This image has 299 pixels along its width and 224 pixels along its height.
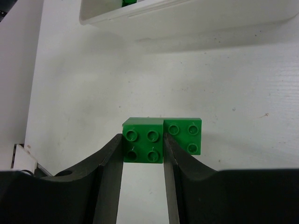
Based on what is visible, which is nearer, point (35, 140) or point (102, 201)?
point (102, 201)

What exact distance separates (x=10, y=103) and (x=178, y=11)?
2.302 ft

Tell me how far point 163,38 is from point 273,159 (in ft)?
0.72

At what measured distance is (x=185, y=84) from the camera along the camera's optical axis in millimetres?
256

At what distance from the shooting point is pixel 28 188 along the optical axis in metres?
0.04

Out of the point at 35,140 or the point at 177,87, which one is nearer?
the point at 177,87

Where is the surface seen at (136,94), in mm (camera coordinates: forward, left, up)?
(314, 23, 32)

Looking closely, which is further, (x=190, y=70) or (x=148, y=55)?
(x=148, y=55)

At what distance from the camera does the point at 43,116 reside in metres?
0.55

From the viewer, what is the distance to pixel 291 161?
179 mm

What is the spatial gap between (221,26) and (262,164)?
163 millimetres

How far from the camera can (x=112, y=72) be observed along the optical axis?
357mm

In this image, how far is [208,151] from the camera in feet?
0.76

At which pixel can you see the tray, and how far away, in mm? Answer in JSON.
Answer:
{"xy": [187, 9], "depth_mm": 184}

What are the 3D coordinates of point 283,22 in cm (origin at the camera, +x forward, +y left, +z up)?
(18.9, -13.8, 9.4)

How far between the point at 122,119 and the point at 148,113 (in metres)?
0.06

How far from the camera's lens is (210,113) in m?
0.23

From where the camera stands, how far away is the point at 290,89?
0.18 m
